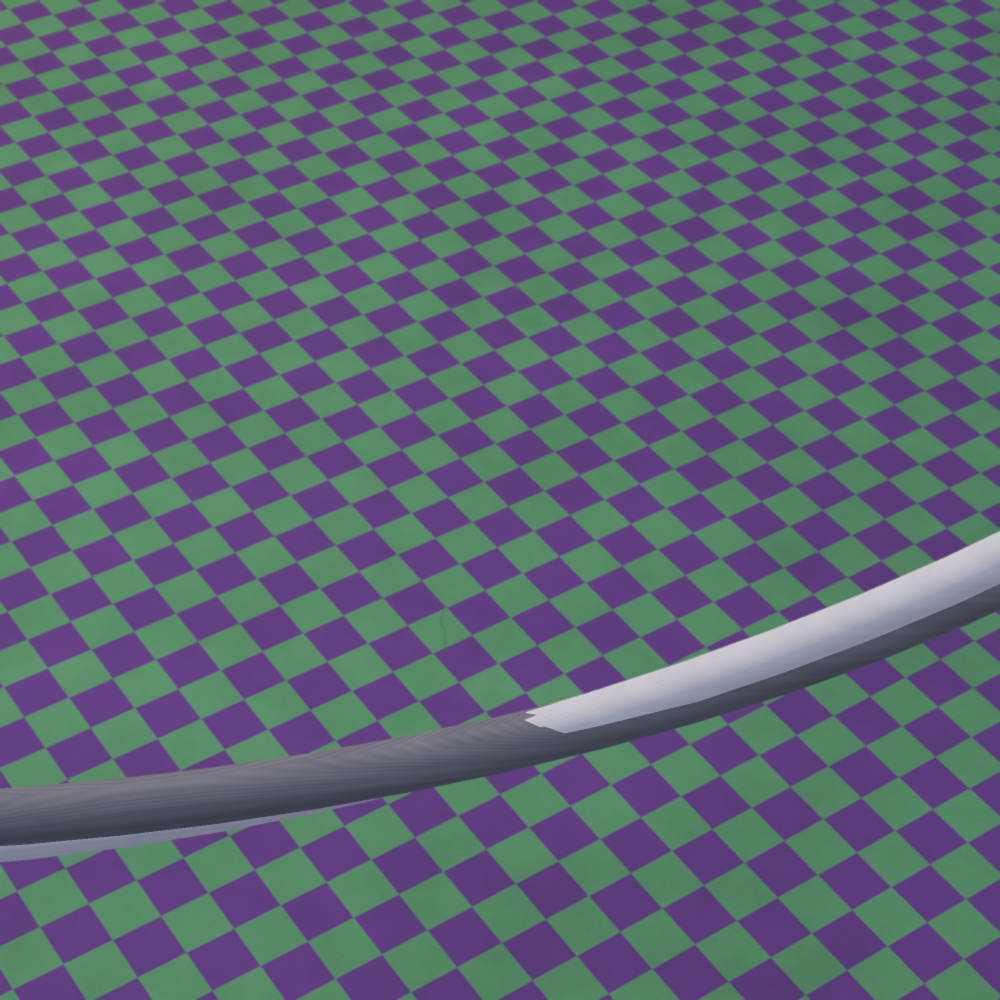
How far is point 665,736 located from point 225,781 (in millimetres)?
342

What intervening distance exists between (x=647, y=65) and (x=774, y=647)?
28.65 inches

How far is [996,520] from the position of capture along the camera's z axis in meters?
0.882

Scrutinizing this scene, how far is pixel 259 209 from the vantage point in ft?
3.401

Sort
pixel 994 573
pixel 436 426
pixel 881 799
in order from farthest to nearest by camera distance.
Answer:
pixel 436 426 > pixel 881 799 > pixel 994 573

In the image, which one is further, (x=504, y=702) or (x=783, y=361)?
(x=783, y=361)

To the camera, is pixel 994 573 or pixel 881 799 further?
pixel 881 799

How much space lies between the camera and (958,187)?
1.067 m

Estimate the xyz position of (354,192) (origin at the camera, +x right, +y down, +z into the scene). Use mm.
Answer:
(-71, -150, 1050)

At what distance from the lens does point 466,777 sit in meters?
0.475

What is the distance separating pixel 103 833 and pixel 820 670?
0.526ft

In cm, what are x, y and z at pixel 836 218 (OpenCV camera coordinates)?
(16.3, -13.7, 104.3)

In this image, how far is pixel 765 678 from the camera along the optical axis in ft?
1.547

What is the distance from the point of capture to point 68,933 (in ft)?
2.347

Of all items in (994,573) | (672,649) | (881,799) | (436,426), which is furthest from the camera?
(436,426)

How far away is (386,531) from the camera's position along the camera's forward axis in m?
0.867

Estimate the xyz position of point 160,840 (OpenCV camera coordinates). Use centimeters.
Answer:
(-7.5, 7.5, 47.3)

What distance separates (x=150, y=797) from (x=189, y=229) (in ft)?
1.948

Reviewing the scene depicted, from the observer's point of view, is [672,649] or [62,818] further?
[672,649]

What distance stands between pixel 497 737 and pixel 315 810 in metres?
0.043

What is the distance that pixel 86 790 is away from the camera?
465 millimetres

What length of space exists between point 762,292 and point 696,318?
0.038 m

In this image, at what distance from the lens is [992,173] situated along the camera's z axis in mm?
1077
